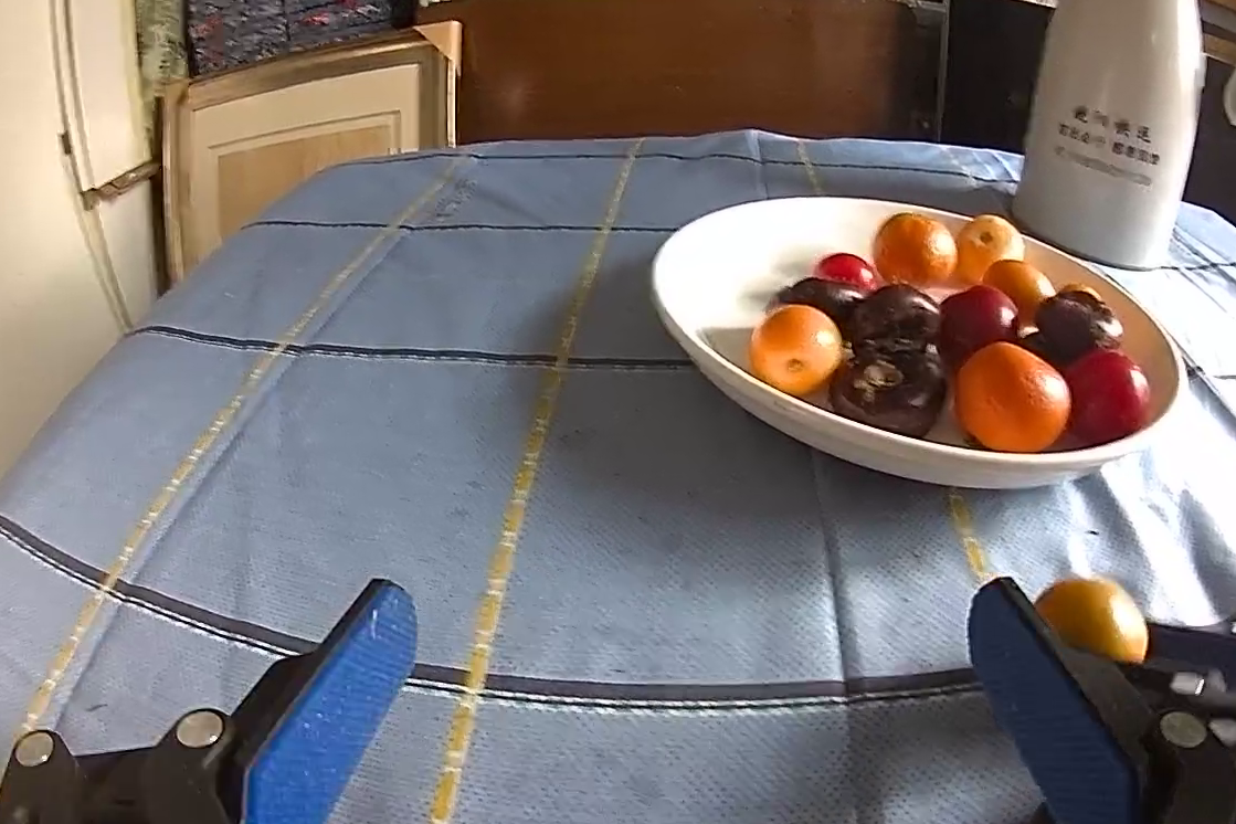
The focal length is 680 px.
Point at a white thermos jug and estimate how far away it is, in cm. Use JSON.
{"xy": [1120, 76], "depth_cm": 37.3}
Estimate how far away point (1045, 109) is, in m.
0.43
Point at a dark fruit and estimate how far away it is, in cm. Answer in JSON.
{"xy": [887, 391], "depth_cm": 24.2}
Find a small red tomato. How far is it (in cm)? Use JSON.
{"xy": [1108, 386], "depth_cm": 22.3}
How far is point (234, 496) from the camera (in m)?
0.22
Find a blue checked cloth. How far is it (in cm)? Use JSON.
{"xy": [746, 800], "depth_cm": 14.7}
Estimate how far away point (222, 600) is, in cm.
18.3
